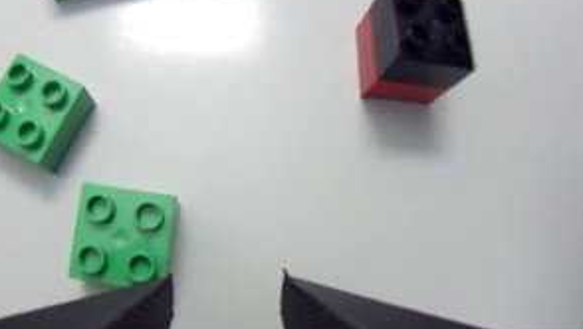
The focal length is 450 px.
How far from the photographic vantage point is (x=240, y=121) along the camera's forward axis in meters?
0.166

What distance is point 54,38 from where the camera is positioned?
0.159 metres

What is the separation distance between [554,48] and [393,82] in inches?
4.68

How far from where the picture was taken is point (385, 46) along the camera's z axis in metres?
0.151

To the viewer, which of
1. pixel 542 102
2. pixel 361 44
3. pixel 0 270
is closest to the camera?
pixel 0 270

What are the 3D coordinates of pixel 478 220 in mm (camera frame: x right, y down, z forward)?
(79, 23, 177)

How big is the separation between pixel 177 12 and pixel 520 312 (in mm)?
194

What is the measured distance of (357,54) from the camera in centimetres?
18.0

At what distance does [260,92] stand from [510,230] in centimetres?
12.2

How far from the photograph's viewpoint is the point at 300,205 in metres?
0.164

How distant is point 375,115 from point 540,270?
0.105 m

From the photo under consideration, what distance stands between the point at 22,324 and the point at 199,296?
97 mm

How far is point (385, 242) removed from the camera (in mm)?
167

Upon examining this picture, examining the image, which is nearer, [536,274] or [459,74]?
[459,74]

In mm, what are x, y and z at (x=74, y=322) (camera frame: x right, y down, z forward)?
(-34, 25, 62)

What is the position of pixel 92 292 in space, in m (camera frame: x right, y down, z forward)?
(-0.070, 0.046, 0.144)

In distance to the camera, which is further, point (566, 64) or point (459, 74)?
point (566, 64)

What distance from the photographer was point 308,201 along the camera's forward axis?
165mm

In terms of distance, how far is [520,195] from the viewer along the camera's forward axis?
0.184 meters

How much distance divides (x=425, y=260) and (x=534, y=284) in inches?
2.39

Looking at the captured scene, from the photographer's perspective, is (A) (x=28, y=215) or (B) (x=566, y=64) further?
(B) (x=566, y=64)

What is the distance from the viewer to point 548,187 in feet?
0.618

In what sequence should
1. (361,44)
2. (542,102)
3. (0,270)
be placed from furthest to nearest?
(542,102) → (361,44) → (0,270)
